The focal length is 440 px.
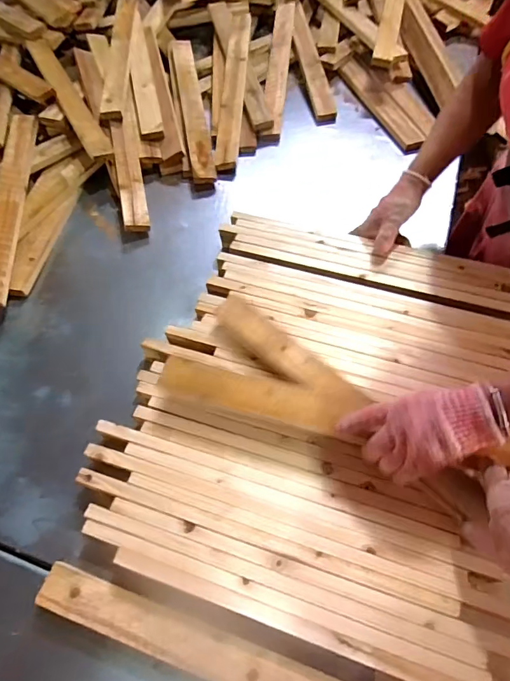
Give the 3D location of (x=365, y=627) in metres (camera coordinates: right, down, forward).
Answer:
(0.123, 0.317, 0.487)

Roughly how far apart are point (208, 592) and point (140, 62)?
3.549 ft

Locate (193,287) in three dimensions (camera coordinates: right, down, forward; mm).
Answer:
(-113, -96, 806)

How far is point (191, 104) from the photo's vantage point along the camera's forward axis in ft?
3.191

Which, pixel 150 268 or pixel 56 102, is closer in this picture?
pixel 150 268

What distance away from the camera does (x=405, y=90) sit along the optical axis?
3.411ft

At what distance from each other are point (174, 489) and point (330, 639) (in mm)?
248

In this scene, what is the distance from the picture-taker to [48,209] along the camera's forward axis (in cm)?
85.8

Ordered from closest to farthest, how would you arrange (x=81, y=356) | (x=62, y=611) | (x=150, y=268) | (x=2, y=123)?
(x=62, y=611), (x=81, y=356), (x=150, y=268), (x=2, y=123)

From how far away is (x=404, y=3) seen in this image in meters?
1.062

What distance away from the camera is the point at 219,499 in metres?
0.565

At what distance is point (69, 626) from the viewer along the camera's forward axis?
54.7 cm

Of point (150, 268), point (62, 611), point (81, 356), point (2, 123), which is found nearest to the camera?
point (62, 611)

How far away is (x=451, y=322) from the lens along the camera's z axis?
2.195 feet

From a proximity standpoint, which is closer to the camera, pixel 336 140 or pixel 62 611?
pixel 62 611

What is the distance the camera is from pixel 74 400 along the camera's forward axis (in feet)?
2.307

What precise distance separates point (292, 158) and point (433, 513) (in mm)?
739

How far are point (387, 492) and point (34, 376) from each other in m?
0.565

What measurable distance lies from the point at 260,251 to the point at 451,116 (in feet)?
1.207

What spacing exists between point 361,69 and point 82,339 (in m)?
0.909

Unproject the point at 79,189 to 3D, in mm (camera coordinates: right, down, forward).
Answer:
(-362, -309, 903)

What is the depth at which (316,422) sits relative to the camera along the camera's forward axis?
57.0 centimetres

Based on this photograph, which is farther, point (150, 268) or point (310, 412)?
point (150, 268)
